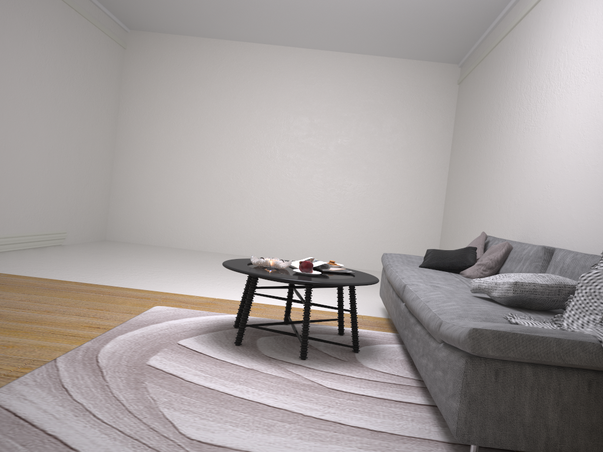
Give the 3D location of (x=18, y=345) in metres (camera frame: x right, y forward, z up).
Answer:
(-1.47, 2.52, -0.57)

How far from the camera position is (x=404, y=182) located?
7.87m

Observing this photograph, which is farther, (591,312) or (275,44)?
(275,44)

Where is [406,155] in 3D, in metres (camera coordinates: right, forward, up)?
(1.26, 7.86, 1.07)

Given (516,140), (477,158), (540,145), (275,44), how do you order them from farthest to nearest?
(275,44)
(477,158)
(516,140)
(540,145)

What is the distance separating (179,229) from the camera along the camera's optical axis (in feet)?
26.2

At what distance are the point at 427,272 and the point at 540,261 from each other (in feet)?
2.57

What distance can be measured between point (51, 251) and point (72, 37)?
104 inches

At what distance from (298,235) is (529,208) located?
413 centimetres

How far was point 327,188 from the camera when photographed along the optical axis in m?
7.90

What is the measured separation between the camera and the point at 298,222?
7.93 meters

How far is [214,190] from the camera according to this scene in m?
7.95

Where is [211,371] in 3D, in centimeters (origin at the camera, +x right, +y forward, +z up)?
(-52, 242, -67)

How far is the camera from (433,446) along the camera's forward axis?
188cm

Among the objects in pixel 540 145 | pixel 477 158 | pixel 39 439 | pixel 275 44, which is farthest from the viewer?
pixel 275 44

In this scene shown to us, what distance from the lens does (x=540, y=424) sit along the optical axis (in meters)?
1.69

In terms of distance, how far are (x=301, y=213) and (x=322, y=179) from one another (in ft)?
2.02

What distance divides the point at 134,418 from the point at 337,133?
6.44 metres

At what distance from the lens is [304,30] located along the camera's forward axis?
706cm

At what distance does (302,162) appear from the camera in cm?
790

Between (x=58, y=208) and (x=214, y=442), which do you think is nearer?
(x=214, y=442)

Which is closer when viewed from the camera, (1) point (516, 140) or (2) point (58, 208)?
(1) point (516, 140)

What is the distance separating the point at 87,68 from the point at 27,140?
1597mm
